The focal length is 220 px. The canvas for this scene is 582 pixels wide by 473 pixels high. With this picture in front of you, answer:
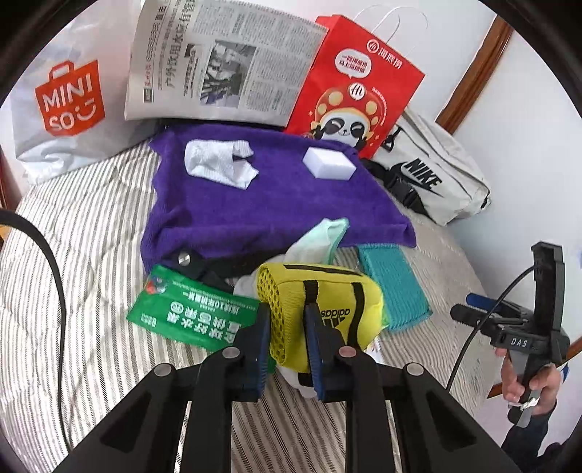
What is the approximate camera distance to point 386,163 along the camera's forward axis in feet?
1.45

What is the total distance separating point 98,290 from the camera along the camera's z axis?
14.1 centimetres

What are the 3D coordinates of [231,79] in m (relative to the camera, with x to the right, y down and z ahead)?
(-0.080, -0.246, 0.240)

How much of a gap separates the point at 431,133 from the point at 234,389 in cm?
56.3

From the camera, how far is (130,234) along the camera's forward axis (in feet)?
0.60

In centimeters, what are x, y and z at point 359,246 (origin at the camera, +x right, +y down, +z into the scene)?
(8.9, -0.7, 26.5)

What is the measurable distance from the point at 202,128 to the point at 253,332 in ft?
0.98

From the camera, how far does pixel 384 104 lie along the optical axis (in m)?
0.34

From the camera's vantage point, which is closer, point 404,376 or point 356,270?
point 404,376

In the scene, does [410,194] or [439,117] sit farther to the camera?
[439,117]

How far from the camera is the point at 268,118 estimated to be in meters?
0.31

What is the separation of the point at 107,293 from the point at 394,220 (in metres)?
0.37

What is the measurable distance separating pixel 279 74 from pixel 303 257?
280 millimetres

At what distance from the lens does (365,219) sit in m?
0.33

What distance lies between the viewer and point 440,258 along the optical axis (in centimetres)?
37.8

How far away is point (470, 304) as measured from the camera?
234 mm

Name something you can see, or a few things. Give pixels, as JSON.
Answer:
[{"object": "striped quilt", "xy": [84, 233]}]

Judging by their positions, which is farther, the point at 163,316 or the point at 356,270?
the point at 356,270
